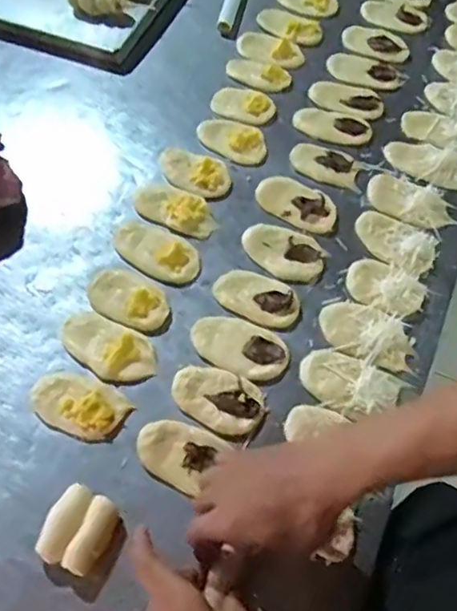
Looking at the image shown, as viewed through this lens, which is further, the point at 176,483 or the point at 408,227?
the point at 408,227

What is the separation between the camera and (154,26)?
81.4 cm

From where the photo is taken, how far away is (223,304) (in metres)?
0.624

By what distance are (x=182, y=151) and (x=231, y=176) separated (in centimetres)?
7.7

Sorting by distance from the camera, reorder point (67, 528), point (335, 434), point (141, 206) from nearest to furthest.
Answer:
point (335, 434), point (67, 528), point (141, 206)

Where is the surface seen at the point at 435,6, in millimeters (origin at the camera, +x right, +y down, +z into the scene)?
(312, -449, 849)

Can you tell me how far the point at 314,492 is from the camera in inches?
16.15

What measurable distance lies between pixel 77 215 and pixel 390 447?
1.458 feet

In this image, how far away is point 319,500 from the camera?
409 millimetres

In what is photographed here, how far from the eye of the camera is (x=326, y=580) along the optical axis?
48.9 cm

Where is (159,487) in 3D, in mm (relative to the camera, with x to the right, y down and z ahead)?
(-62, 164, 537)

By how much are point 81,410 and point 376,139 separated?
483 millimetres

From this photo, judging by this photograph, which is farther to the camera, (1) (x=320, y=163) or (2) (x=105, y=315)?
(1) (x=320, y=163)

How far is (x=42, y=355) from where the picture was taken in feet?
1.985

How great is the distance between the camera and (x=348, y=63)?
794mm

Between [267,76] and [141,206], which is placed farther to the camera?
[267,76]

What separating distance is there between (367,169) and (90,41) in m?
0.447

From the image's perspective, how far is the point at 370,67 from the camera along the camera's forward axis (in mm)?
790

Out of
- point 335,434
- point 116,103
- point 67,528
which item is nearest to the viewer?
point 335,434

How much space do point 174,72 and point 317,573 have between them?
2.104 feet

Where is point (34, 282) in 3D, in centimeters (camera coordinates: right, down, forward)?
(-21.2, -2.5, 64.3)

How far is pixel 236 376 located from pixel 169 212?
8.33 inches

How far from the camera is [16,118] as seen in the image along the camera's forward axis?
29.38 inches
